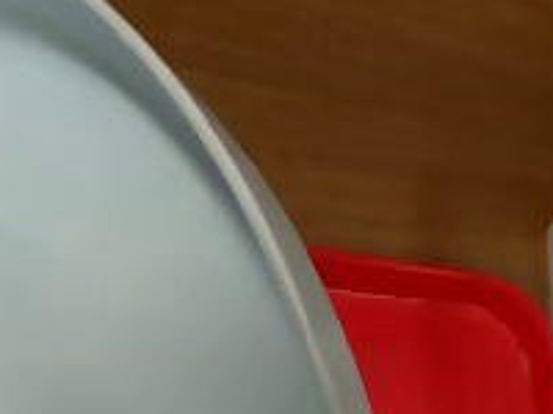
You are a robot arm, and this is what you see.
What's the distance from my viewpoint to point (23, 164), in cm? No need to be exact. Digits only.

12

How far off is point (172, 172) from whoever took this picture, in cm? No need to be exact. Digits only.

11

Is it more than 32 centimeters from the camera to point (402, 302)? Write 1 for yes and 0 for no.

1

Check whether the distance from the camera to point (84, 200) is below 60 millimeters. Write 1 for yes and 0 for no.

0

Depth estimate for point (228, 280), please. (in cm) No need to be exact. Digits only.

10

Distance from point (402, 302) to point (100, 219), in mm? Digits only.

338

